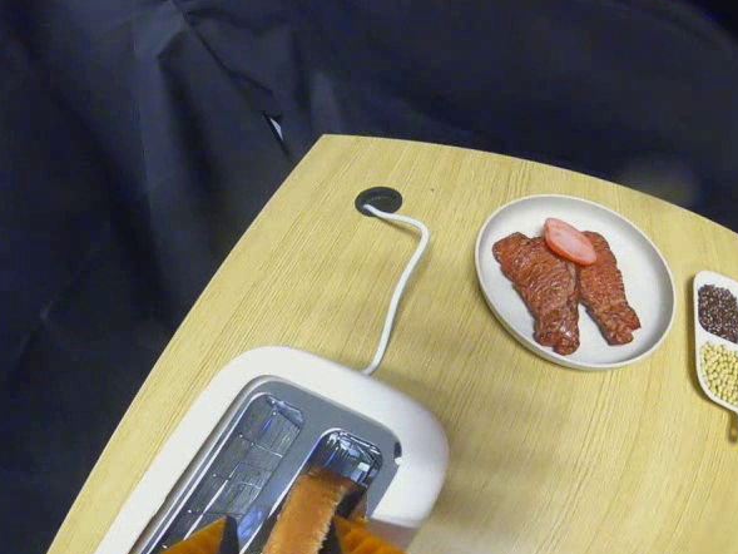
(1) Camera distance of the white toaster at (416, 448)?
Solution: 0.149 m
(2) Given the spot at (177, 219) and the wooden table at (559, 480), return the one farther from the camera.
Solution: The spot at (177, 219)
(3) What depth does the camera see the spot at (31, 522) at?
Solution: 0.469 m
